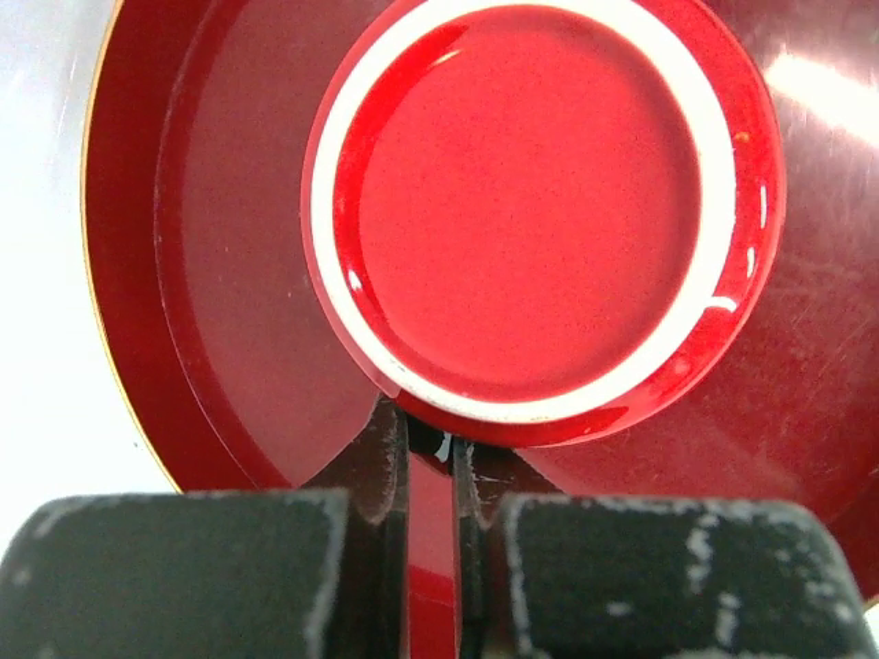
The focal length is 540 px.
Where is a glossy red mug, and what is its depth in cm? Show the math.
Position in the image: (519, 170)
Edge pixels: (302, 223), (734, 223)
Size in pixels = 734 - 302 = 432 px
Actual size ≈ 7.4 cm
Distance = focal length · actual size / size in pixels = 540 · 7.4 / 432 = 9.2 cm
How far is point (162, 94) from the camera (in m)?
0.193
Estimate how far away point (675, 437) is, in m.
0.184
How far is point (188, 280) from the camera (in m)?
0.214
